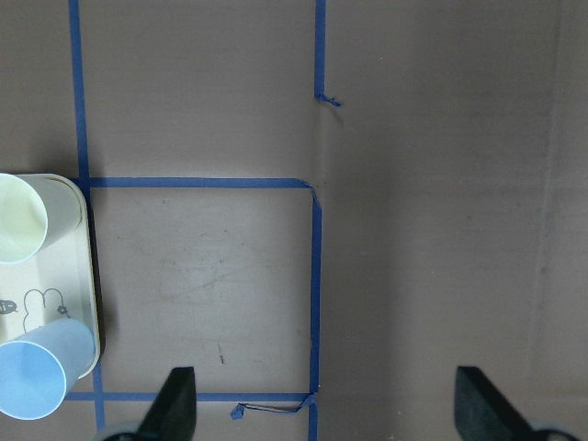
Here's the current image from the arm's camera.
**Question:** how far forward must the claw go to be level with the cup at (43, 362)
Roughly is fine. Spell it out.
**Answer:** twenty-seven centimetres

**Question:** I'm aiming for the cup at (43, 362): left or right from here?
**Answer:** left

